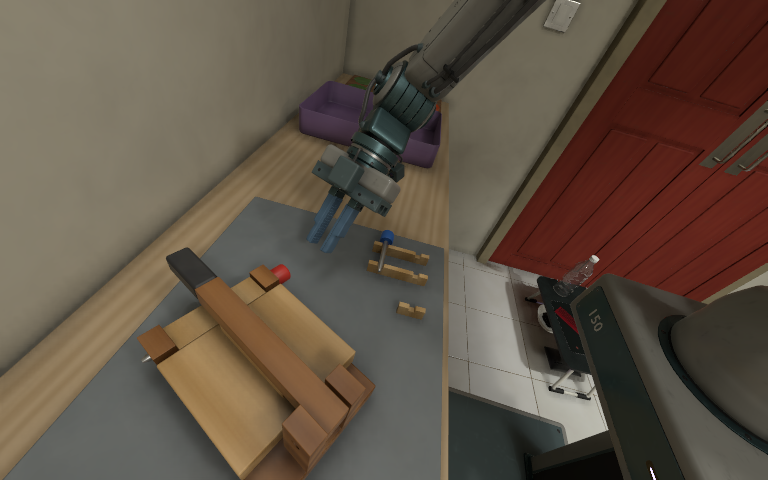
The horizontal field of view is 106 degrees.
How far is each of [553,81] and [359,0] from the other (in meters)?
0.81

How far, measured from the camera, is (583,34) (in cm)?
105.0

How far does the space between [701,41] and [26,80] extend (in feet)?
5.52

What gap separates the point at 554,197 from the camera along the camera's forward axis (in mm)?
1479

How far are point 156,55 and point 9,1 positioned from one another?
147mm

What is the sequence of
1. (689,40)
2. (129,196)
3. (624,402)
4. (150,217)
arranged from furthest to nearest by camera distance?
(689,40)
(150,217)
(129,196)
(624,402)

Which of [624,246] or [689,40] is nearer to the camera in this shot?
[689,40]

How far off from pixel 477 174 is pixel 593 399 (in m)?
1.16

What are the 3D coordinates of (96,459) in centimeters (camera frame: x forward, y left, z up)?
(26.2, 25.9, -19.7)

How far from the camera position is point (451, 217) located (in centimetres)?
167.4

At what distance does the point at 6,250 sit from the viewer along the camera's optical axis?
277 mm

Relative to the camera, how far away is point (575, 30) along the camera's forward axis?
104.7cm

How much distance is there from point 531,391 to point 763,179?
1356mm

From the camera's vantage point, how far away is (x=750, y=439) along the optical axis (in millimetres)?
281

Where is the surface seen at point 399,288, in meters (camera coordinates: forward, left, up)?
(0.473, -0.025, -0.079)

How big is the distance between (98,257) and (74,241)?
41mm

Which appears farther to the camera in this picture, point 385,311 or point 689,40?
point 689,40

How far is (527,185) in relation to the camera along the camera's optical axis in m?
1.42

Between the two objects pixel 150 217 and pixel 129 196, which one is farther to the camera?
pixel 150 217

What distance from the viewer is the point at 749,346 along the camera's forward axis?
0.28 metres

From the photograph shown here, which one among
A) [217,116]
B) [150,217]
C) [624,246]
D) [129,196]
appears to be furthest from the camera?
[624,246]

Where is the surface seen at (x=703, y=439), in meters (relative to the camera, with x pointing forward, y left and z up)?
(0.273, -0.300, -0.187)

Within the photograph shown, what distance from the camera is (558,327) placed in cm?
129.4
